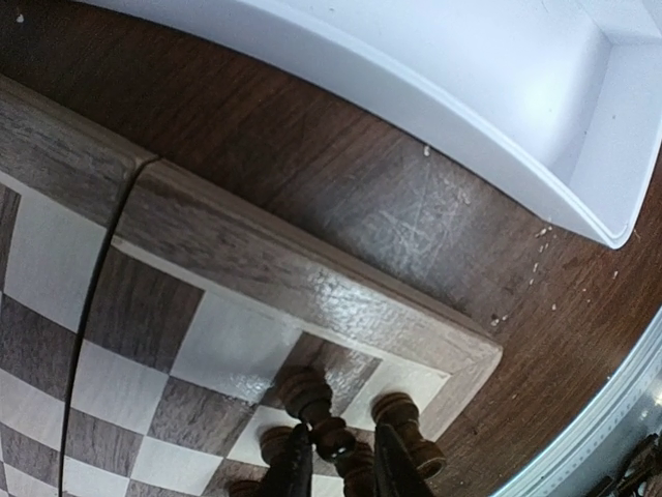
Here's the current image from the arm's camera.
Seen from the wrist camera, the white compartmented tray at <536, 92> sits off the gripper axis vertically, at 3.9in up.
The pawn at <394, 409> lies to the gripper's right.
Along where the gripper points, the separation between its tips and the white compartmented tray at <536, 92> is 2.8in.
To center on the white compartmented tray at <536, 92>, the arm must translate right.
